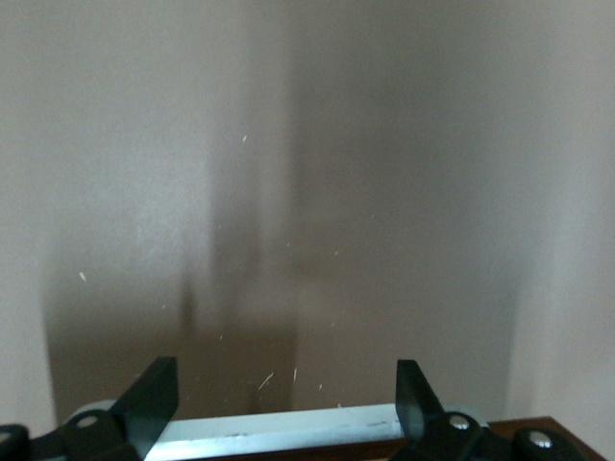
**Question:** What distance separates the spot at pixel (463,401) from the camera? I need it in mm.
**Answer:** ~318 mm

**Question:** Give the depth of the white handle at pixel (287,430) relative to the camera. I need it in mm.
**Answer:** ~139 mm

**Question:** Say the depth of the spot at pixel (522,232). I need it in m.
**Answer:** ~0.299 m

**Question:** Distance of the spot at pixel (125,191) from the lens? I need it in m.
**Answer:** ~0.247 m

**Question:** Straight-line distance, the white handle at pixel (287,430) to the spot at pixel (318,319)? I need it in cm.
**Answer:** ~14.6 cm

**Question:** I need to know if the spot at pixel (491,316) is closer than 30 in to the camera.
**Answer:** yes

